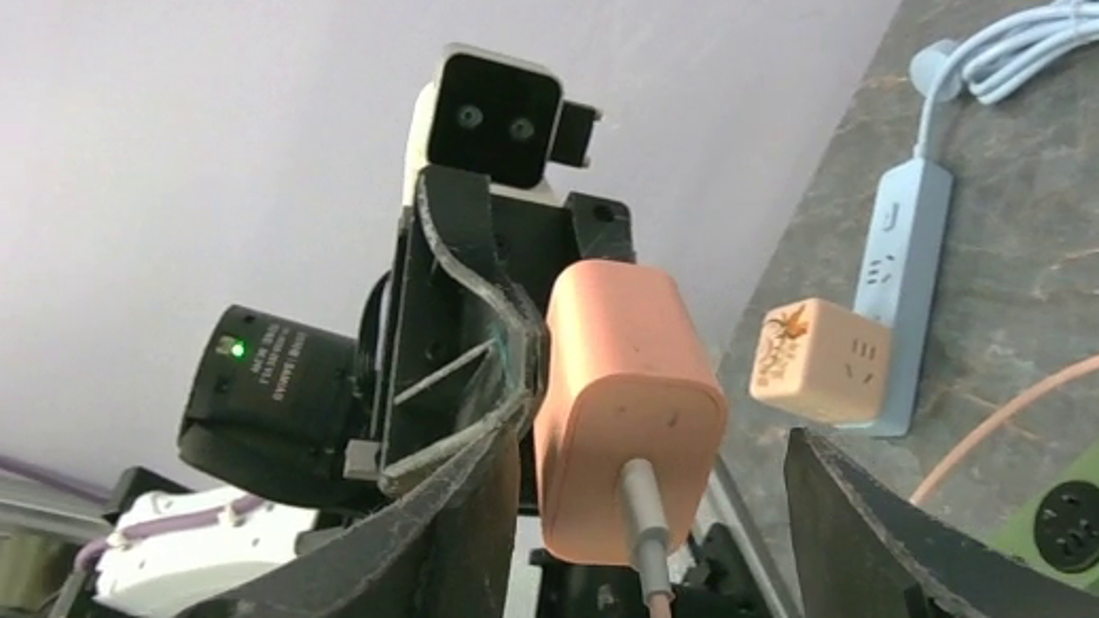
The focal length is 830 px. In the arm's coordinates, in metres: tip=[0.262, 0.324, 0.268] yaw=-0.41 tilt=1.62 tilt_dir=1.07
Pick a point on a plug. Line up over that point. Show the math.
Plug: at (623, 403)
Going straight down, the gripper lands at: (654, 445)
Error right in the picture ≈ 0.010 m, ignoring height (the point only appears left of the landing spot because of the viewpoint)
Error up in the picture ≈ -0.003 m
Picture right, in the arm's axes = (cos(yaw), sin(yaw)) = (cos(-0.41), sin(-0.41)) = (0.917, -0.399)
Picture up, in the arm's axes = (-sin(yaw), cos(yaw)) = (0.399, 0.917)
Move = error right × picture right + error up × picture up = 0.010 × (0.917, -0.399) + (-0.003) × (0.399, 0.917) = (0.008, -0.007) m
Target = tip + move = (0.262, 0.324) + (0.008, -0.007) = (0.270, 0.317) m
Distance to move = √(0.008² + (-0.007)²) = 0.011 m
Lined up before the move (within 0.02 m)? 0.011 < 0.02, so yes
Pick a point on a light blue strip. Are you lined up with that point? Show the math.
Light blue strip: at (903, 297)
Going straight down, the gripper lands at: (654, 445)
Error right in the picture ≈ -0.108 m, ignoring height (the point only appears right of the landing spot because of the viewpoint)
Error up in the picture ≈ 0.274 m
Picture right, in the arm's axes = (cos(yaw), sin(yaw)) = (cos(-0.41), sin(-0.41)) = (0.917, -0.399)
Picture up, in the arm's axes = (-sin(yaw), cos(yaw)) = (0.399, 0.917)
Move = error right × picture right + error up × picture up = -0.108 × (0.917, -0.399) + 0.274 × (0.399, 0.917) = (0.010, 0.294) m
Target = tip + move = (0.262, 0.324) + (0.010, 0.294) = (0.272, 0.618) m
Distance to move = √(0.010² + 0.294²) = 0.294 m
Lined up (within 0.02 m)? 0.294 ≥ 0.02, so no
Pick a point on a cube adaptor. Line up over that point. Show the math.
Cube adaptor: at (824, 362)
Going straight down, the gripper lands at: (654, 445)
Error right in the picture ≈ -0.137 m, ignoring height (the point only appears right of the landing spot because of the viewpoint)
Error up in the picture ≈ 0.223 m
Picture right, in the arm's axes = (cos(yaw), sin(yaw)) = (cos(-0.41), sin(-0.41)) = (0.917, -0.399)
Picture up, in the arm's axes = (-sin(yaw), cos(yaw)) = (0.399, 0.917)
Move = error right × picture right + error up × picture up = -0.137 × (0.917, -0.399) + 0.223 × (0.399, 0.917) = (-0.037, 0.259) m
Target = tip + move = (0.262, 0.324) + (-0.037, 0.259) = (0.225, 0.583) m
Distance to move = √((-0.037)² + 0.259²) = 0.262 m
Lined up before the move (within 0.02 m)? 0.262 ≥ 0.02, so no
